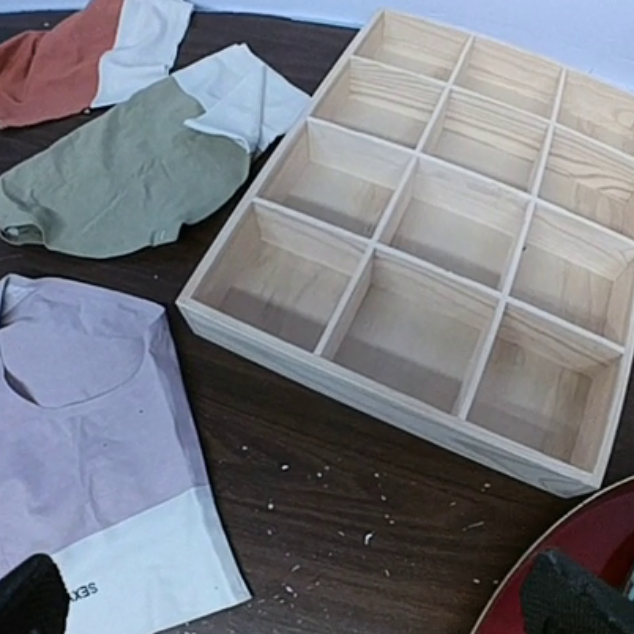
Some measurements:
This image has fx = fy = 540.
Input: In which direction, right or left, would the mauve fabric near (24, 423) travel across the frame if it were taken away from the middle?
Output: left
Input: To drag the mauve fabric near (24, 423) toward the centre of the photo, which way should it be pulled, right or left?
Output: right
